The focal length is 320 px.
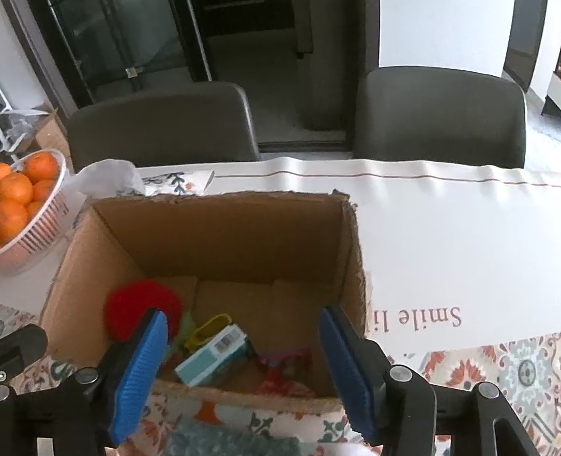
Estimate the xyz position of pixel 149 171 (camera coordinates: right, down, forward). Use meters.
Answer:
(-0.217, -0.095, 0.496)

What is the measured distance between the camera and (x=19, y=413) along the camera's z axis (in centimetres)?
5.3

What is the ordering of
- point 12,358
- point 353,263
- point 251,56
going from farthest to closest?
point 251,56
point 353,263
point 12,358

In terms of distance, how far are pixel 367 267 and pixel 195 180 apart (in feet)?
0.828

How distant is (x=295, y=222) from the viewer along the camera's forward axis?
0.855 ft

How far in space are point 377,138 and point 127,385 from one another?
19.93 inches

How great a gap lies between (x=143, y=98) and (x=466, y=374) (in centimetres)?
59.9

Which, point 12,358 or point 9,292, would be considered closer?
point 12,358

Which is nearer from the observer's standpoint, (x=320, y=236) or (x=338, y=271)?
(x=320, y=236)

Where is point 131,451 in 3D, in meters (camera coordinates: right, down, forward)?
(-0.144, 0.231, 0.241)

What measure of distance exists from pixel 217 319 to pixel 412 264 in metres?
0.236

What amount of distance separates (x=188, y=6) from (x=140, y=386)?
1.365m

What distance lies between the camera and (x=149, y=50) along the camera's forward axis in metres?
1.190

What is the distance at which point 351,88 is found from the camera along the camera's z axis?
1.456m

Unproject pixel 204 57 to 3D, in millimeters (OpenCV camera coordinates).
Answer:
(-314, -749, 1224)

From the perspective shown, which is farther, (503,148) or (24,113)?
(24,113)

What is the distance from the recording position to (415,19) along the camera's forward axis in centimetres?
93.1

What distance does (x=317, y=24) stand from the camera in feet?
3.947

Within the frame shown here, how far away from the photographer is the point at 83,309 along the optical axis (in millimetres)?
239

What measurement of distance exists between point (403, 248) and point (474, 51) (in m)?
1.165

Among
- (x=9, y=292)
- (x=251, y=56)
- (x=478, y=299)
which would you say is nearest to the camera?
(x=478, y=299)

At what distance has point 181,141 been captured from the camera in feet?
1.630

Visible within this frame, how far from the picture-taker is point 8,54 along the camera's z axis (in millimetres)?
959
